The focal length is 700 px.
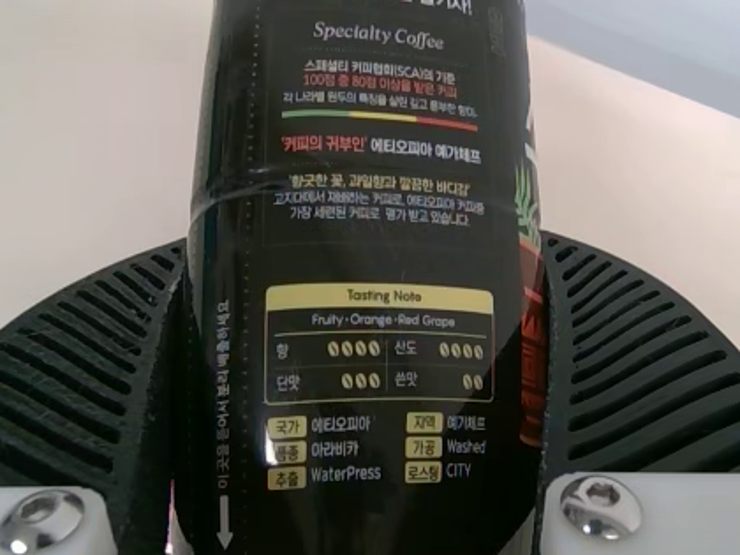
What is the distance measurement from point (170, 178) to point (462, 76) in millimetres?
175

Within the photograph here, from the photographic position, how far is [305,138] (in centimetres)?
9.6

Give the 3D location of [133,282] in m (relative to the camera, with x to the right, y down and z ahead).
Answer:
(-0.036, 0.001, 0.107)

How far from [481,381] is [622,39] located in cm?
30.8

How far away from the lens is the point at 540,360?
0.099m

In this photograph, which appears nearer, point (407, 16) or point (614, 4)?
point (407, 16)

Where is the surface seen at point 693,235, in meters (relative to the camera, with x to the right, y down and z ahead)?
(0.121, -0.016, 0.250)

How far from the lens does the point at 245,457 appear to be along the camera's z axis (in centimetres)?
9.0

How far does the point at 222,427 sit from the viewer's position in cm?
9.2

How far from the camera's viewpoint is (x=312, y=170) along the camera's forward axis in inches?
3.75

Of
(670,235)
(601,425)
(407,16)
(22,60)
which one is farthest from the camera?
(22,60)

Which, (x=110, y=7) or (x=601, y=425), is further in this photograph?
(x=110, y=7)

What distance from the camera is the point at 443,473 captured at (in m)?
0.089

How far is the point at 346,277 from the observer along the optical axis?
9.2 centimetres

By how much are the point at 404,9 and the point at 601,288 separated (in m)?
0.051

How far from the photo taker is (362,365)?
0.295ft

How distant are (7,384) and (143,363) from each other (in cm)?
1.6

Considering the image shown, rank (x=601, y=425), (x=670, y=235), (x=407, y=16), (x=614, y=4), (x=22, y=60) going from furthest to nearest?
(x=614, y=4)
(x=22, y=60)
(x=670, y=235)
(x=407, y=16)
(x=601, y=425)

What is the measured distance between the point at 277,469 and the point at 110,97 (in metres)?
0.225

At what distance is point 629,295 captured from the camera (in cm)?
9.9

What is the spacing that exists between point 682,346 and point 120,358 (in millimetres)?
75

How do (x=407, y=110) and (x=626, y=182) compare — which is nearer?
(x=407, y=110)

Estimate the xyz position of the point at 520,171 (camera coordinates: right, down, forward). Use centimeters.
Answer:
(2.3, -1.6, 10.4)
